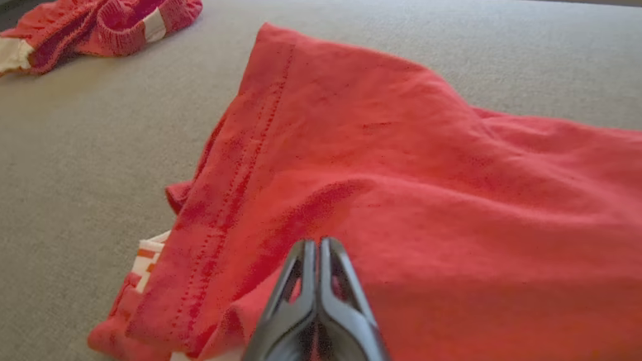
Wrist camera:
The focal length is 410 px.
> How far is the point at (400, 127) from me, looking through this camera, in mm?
~152mm
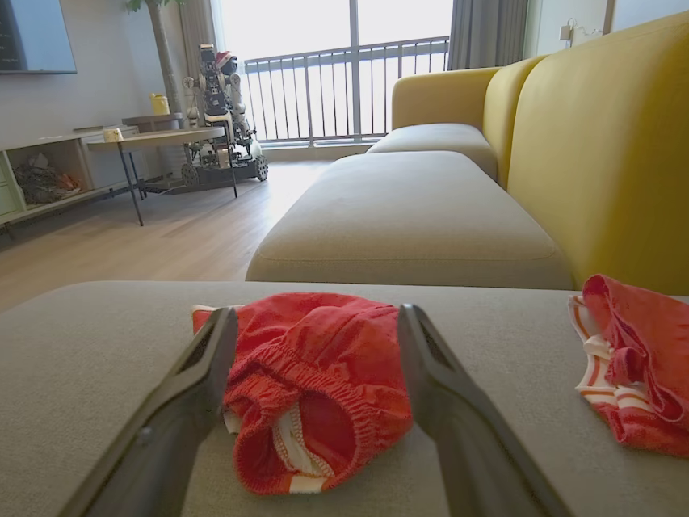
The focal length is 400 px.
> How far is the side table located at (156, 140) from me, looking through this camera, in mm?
~2245mm
